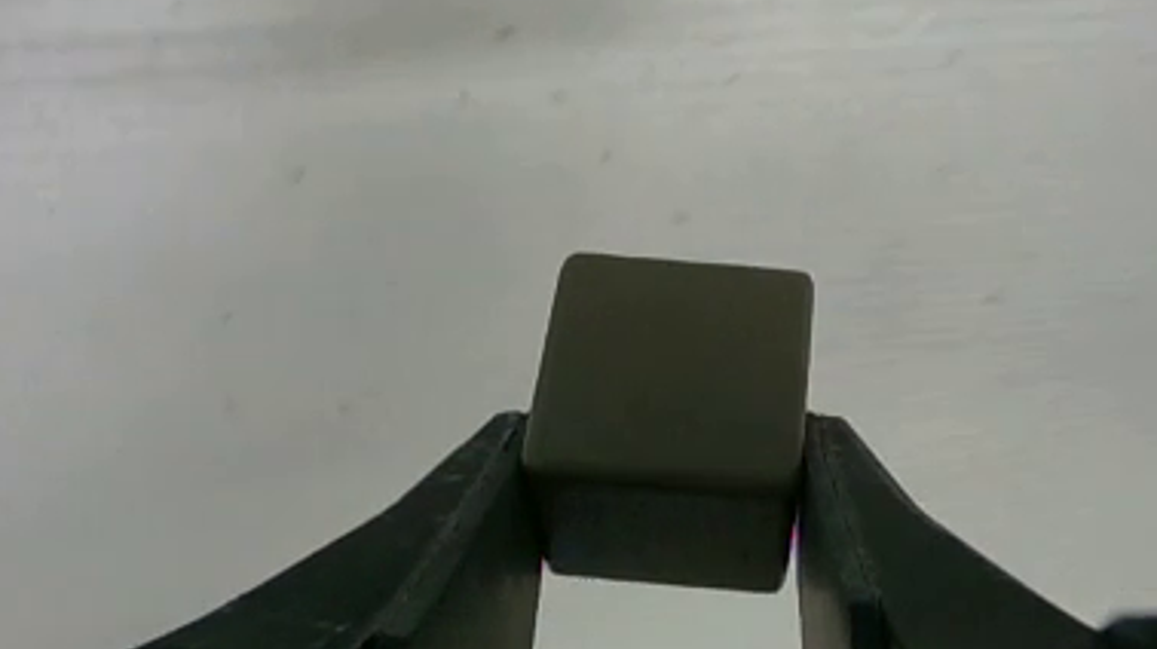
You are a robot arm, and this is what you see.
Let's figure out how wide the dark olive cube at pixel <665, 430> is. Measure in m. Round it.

~0.03 meters

